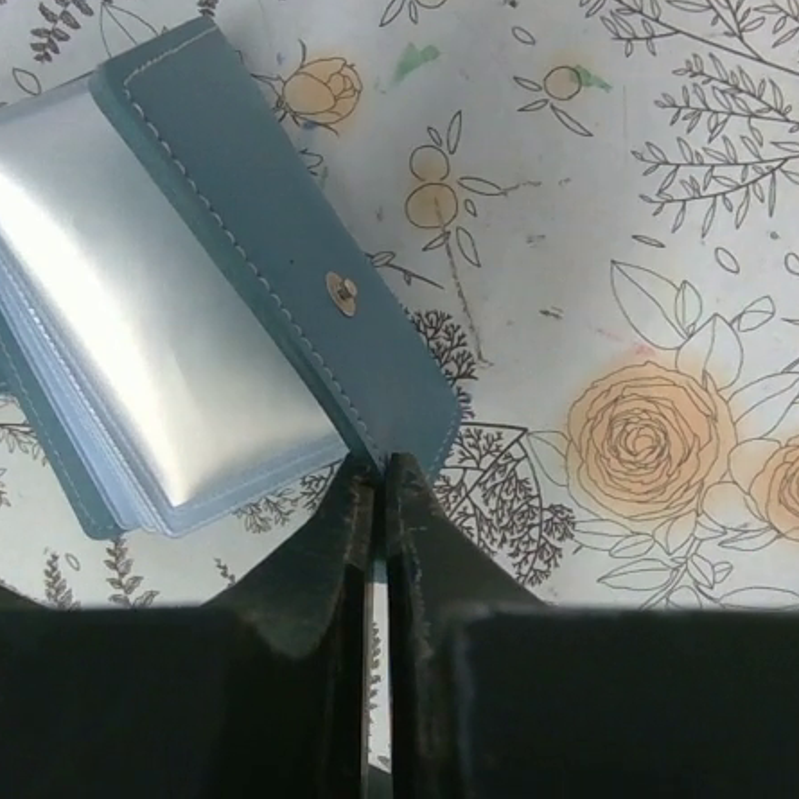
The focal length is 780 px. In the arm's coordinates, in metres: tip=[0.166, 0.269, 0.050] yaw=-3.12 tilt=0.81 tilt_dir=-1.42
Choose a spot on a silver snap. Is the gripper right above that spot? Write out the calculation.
Silver snap: pixel (338, 286)
Going straight down, the gripper lands at: (409, 435)
Gap right in the picture ≈ -0.010 m
Gap up in the picture ≈ 0.036 m
Picture right, in the arm's axes = (cos(yaw), sin(yaw)) = (cos(-3.12), sin(-3.12)) = (-1.000, -0.022)
Picture up, in the arm's axes = (-sin(yaw), cos(yaw)) = (0.022, -1.000)
Move = gap right * picture right + gap up * picture up = -0.010 * (-1.000, -0.022) + 0.036 * (0.022, -1.000) = (0.011, -0.036) m
Goal = tip + move = (0.166, 0.269) + (0.011, -0.036) = (0.177, 0.233) m
Distance to move = sqrt(0.011^2 + (-0.036)^2) = 0.038 m
Lined up (within 0.02 m)? 0.038 >= 0.02, so no
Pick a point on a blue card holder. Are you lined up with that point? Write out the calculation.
Blue card holder: pixel (196, 340)
Going straight down, the gripper lands at: (409, 435)
Gap right in the picture ≈ -0.041 m
Gap up in the picture ≈ 0.025 m
Picture right, in the arm's axes = (cos(yaw), sin(yaw)) = (cos(-3.12), sin(-3.12)) = (-1.000, -0.022)
Picture up, in the arm's axes = (-sin(yaw), cos(yaw)) = (0.022, -1.000)
Move = gap right * picture right + gap up * picture up = -0.041 * (-1.000, -0.022) + 0.025 * (0.022, -1.000) = (0.042, -0.024) m
Goal = tip + move = (0.166, 0.269) + (0.042, -0.024) = (0.208, 0.245) m
Distance to move = sqrt(0.042^2 + (-0.024)^2) = 0.048 m
Lined up (within 0.02 m)? 0.048 >= 0.02, so no
